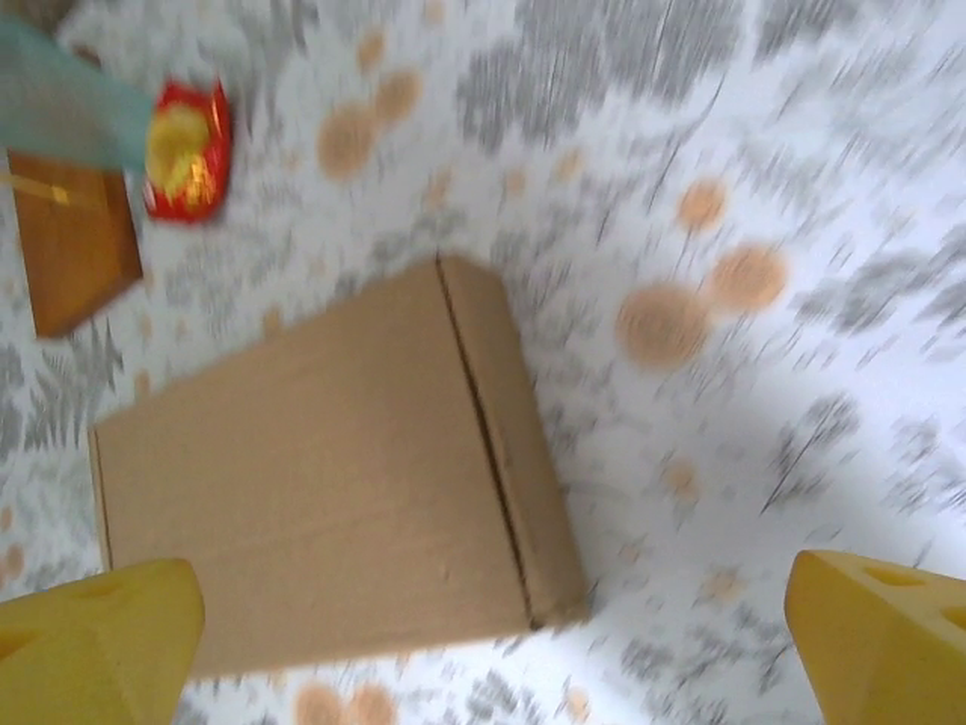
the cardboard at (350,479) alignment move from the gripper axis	Left by 6 centimeters, down by 9 centimeters.
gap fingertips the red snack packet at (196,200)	38 centimeters.
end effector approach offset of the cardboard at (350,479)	15 centimeters.
